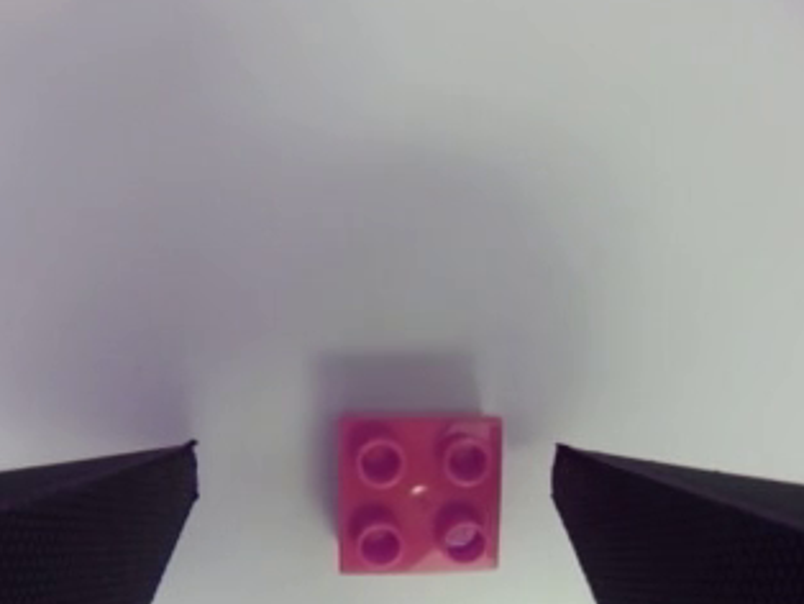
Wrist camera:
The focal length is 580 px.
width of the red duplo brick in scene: 3.1 cm
